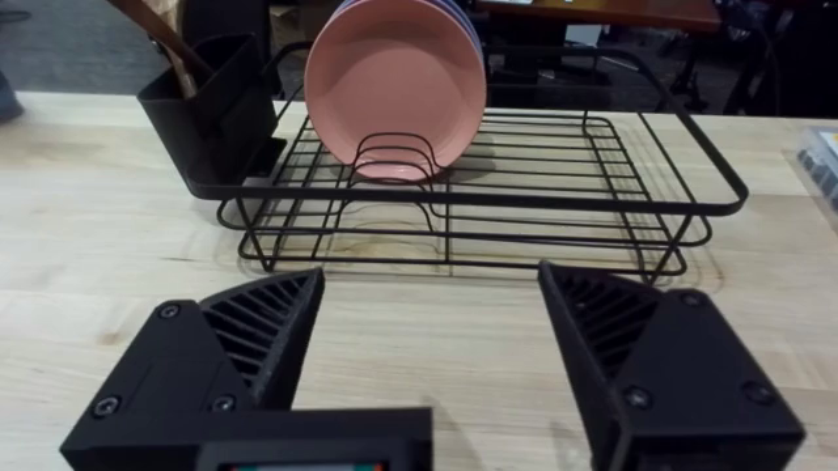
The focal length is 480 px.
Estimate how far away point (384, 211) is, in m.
0.469
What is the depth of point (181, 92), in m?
0.427
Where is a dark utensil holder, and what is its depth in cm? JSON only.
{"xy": [216, 124], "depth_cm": 39.7}
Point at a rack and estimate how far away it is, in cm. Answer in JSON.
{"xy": [606, 203], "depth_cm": 32.2}
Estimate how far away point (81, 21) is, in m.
3.801
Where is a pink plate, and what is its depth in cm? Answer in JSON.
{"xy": [394, 69], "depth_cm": 47.4}
